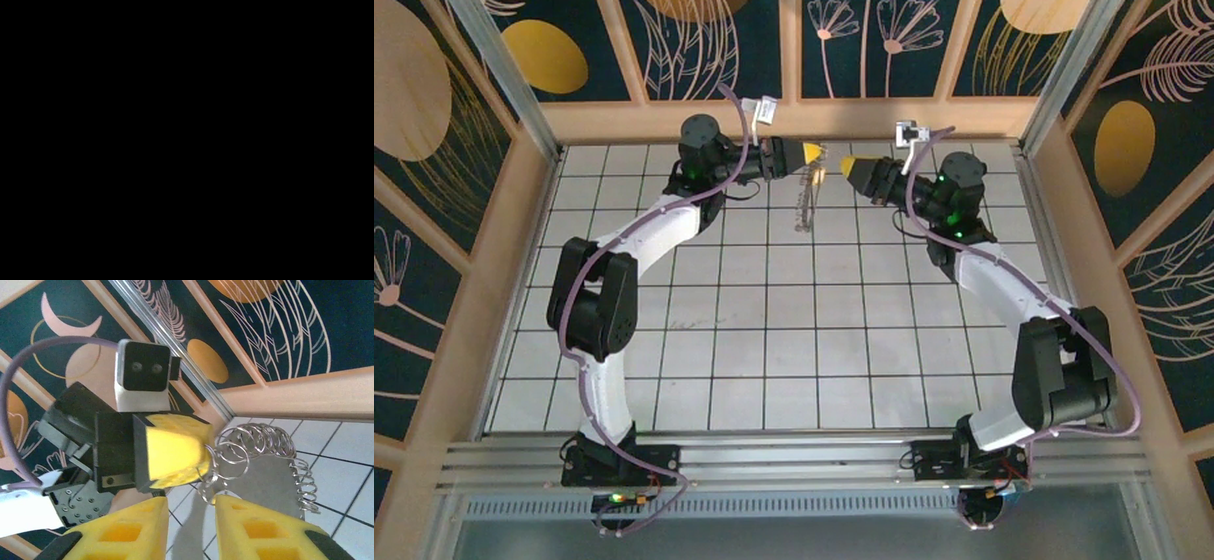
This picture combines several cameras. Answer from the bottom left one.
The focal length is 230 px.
Between the point at [255, 515] and the point at [105, 511], the object deeper in the scene is the point at [105, 511].
Relative to the camera, the point at [78, 383] sits at a depth of 10 in.
The segment joining the point at [105, 511] and the point at [78, 383] has a length of 6 in.
From the camera's viewpoint, the closer of the point at [74, 407] and the point at [58, 355] is the point at [74, 407].
As for the point at [176, 537] and the point at [52, 354], the farther away is the point at [52, 354].
